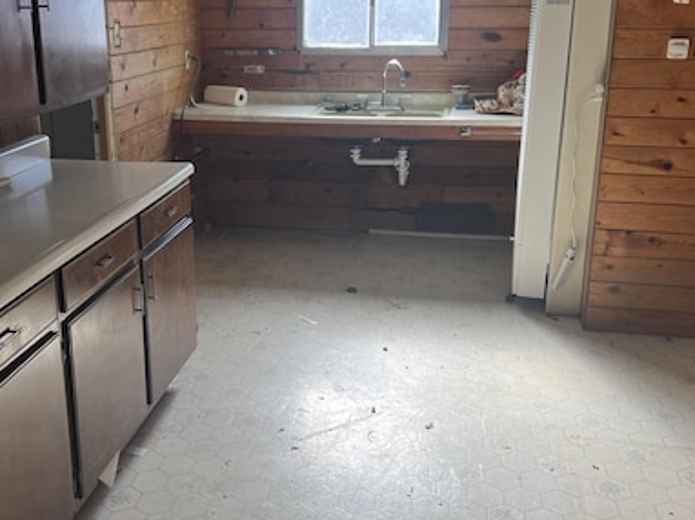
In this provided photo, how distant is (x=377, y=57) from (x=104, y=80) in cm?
239

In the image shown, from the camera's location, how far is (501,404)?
121 inches

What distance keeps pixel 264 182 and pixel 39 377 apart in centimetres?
344

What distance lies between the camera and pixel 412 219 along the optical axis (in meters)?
5.19

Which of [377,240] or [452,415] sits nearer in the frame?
[452,415]

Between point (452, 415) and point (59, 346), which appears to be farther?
point (452, 415)

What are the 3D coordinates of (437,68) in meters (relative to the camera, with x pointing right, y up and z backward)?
(0.53, 1.14, -5.00)

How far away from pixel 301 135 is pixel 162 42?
903 millimetres

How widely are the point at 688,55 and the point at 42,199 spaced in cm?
252

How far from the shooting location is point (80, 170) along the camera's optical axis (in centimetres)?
287

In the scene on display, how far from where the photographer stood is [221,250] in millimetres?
4833

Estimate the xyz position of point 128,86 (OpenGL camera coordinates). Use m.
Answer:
(-1.04, 0.82, -3.89)

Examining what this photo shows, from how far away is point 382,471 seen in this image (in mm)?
2625

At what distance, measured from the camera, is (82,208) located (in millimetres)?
2347

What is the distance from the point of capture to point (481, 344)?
361cm

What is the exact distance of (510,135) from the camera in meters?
4.44

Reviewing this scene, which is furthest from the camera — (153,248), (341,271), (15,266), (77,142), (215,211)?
(215,211)

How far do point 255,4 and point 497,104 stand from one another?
160 cm

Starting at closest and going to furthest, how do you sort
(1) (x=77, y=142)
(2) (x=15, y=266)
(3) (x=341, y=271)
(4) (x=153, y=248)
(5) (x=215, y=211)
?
(2) (x=15, y=266)
(4) (x=153, y=248)
(1) (x=77, y=142)
(3) (x=341, y=271)
(5) (x=215, y=211)

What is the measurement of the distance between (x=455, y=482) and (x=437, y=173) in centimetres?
281

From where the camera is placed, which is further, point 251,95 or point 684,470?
point 251,95

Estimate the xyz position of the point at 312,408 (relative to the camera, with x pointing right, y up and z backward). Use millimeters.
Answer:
(-129, -533, -3006)

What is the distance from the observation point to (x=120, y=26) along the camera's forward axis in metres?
3.74
